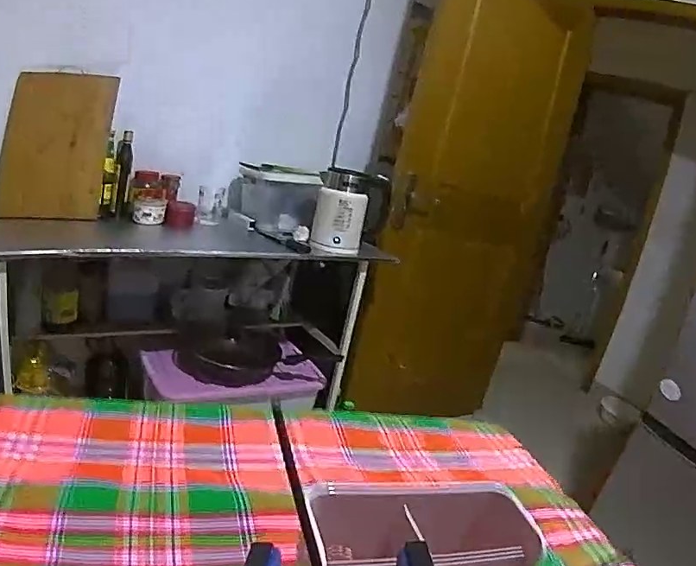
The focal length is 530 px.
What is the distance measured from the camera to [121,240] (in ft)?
4.15

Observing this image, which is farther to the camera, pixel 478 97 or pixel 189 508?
pixel 478 97

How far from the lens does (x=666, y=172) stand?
2.71m

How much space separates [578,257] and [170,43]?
3.33 metres

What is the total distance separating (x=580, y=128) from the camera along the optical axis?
340.9cm

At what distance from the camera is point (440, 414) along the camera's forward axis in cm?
224.8

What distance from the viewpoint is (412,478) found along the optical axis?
0.57 meters

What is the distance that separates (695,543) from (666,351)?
195.4 centimetres

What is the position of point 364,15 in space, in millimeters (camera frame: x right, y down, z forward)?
(61, -1008, 1794)

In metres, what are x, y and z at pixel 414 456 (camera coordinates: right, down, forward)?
(0.083, 0.210, 0.619)

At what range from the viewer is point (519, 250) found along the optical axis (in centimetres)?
214.3

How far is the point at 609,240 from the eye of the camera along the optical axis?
12.798 ft

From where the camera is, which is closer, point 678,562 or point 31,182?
point 678,562

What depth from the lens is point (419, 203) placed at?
69.17 inches

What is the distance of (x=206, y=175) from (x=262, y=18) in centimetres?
57.4

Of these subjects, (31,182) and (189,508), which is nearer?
(189,508)

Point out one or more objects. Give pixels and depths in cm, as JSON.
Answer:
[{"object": "steel counter", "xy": [178, 244], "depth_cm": 131.7}, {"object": "plaid tablecloth", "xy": [48, 508], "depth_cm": 37.6}, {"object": "yellow door", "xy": [480, 180], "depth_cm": 188.0}]

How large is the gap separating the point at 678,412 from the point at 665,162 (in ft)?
7.23
